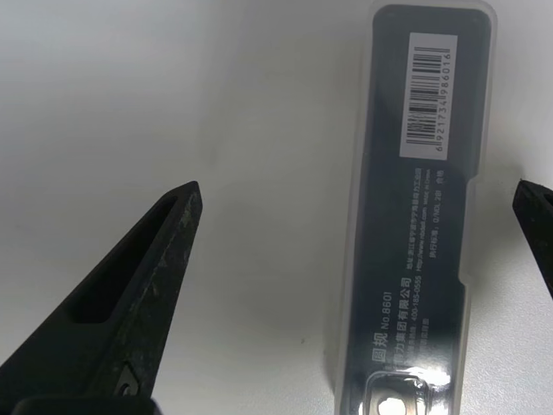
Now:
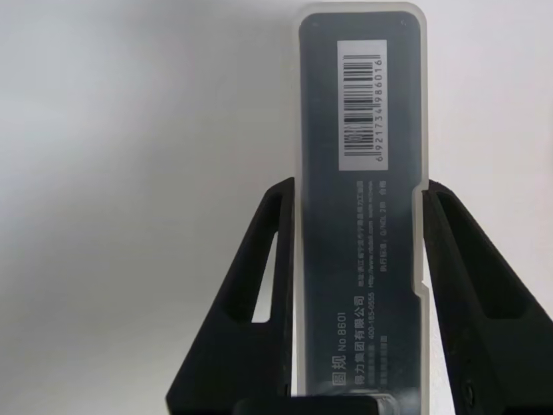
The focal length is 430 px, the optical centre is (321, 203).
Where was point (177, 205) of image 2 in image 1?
[178, 97]
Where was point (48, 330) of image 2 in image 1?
out of view
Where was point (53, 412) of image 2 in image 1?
out of view
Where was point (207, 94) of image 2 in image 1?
out of view
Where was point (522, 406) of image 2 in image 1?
on the gripper
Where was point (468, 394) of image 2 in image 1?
on the gripper
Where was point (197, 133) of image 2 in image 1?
out of view
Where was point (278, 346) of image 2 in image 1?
on the gripper
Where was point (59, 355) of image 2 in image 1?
out of view
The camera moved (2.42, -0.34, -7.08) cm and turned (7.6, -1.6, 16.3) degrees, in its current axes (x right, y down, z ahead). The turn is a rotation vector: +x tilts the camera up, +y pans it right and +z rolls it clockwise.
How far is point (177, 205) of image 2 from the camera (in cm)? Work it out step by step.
Match in image 1: (178, 97)
Lens distortion: small
Without the rotation = (178, 97) rotated by (-7.6, 1.6, -16.3) degrees = (178, 197)
Disparity in y = 197 - 205 = -8 px, too small to triangulate
Depth by eye ≈ 21.6 cm
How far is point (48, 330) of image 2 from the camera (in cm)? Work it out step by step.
Match in image 1: out of view, so can't triangulate
Depth by eye ≈ 21.9 cm
